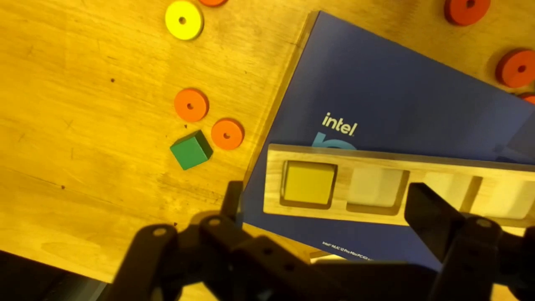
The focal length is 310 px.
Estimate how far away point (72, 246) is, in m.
0.441
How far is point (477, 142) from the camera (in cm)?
21.6
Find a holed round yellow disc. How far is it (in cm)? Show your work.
Pixel: (184, 22)
Opposite edges: (165, 20), (203, 20)
Apparent span = 203 - 165 = 38 px
Actual span ≈ 3.7 cm
Distance from the camera = focal length · actual span / apparent span = 310 · 3.7 / 38 = 30.2 cm
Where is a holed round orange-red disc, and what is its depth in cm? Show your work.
Pixel: (227, 130)
Opposite edges: (211, 130), (243, 138)
Apparent span = √((243 - 211)² + (138 - 130)²) = 33 px
Actual span ≈ 3.7 cm
Distance from the camera = focal length · actual span / apparent span = 310 · 3.7 / 33 = 34.8 cm
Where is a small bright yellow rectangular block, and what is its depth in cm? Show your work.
Pixel: (309, 176)
Opposite edges: (285, 180), (332, 184)
Apparent span = √((332 - 285)² + (184 - 180)²) = 47 px
Actual span ≈ 3.4 cm
Distance from the camera = focal length · actual span / apparent span = 310 · 3.4 / 47 = 22.4 cm
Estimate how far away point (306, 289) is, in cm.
7.5
